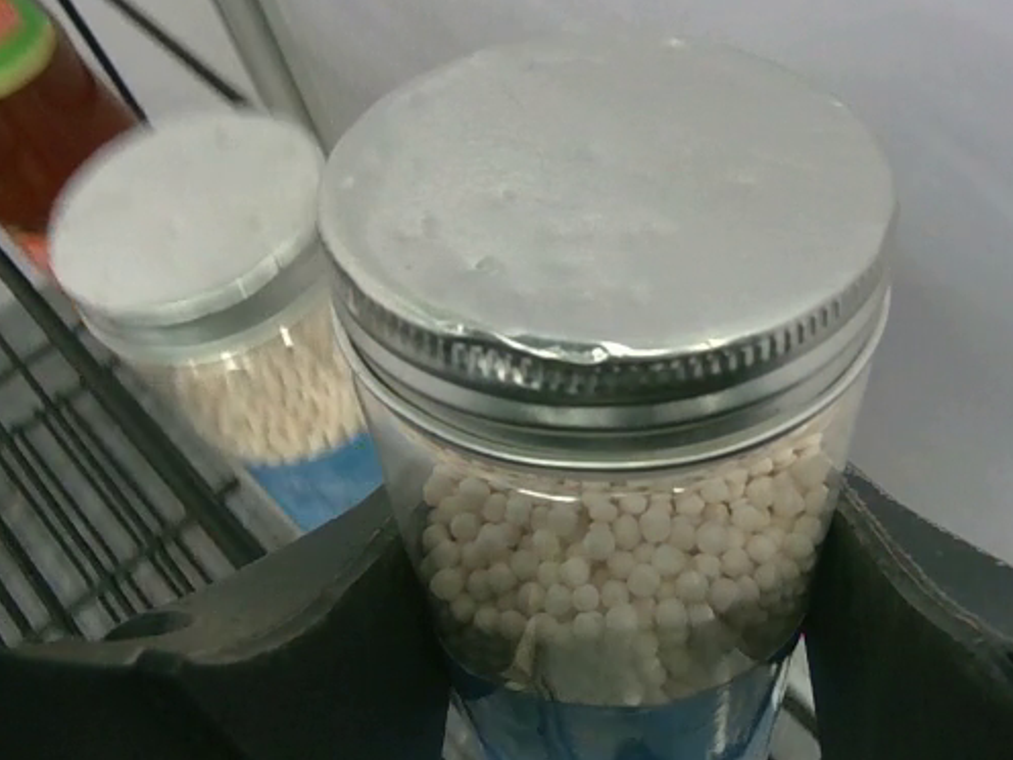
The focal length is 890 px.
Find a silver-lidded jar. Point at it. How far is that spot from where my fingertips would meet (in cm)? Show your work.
Where the fingertips would meet: at (630, 456), depth ≈ 14.9 cm
Silver-lidded jar: at (609, 199), depth ≈ 8.1 cm
Forward = object depth − fingertip depth = 8.1 − 14.9 = -6.8 cm
Right of the fingertips ≈ -0.1 cm
Down from the fingertips ≈ -3.1 cm
Total distance = √(forward² + right² + down²) = √((-6.8)² + (-0.1)² + (-3.1)²) = 7.5 cm
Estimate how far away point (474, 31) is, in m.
0.36
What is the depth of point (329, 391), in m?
0.20
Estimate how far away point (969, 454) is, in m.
0.28
